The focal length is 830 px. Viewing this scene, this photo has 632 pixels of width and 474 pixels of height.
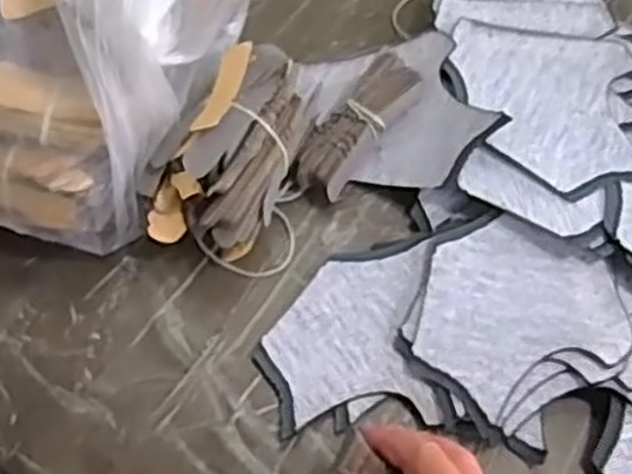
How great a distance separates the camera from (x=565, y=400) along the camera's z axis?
1.441 feet

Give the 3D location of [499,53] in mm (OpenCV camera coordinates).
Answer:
(111, -112, 513)

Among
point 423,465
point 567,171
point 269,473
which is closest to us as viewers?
point 423,465

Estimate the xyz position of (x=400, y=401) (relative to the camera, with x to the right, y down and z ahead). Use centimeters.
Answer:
(4.3, 8.5, 43.5)

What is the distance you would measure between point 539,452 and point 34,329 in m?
0.270

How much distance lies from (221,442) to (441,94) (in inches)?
9.31

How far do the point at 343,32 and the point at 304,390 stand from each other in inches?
10.25

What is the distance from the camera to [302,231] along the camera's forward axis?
0.486 m

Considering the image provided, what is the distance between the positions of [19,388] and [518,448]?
257mm

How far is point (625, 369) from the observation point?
1.406ft

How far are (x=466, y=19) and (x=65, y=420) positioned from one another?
1.117ft

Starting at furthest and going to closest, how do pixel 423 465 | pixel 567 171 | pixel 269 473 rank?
1. pixel 567 171
2. pixel 269 473
3. pixel 423 465

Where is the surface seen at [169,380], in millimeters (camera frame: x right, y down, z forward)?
(-78, 76, 432)

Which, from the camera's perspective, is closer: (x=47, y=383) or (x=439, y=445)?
(x=439, y=445)

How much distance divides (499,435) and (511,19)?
0.259m

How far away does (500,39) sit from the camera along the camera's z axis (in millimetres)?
519

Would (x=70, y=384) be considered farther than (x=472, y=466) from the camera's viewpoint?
Yes

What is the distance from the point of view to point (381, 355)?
44.5 centimetres

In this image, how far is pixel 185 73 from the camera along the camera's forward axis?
1.529ft

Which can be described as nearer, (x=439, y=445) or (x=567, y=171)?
(x=439, y=445)

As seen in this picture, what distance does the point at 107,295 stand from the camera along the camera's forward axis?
0.455 meters

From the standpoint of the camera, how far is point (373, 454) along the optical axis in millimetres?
394

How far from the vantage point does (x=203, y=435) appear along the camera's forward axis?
41.9cm
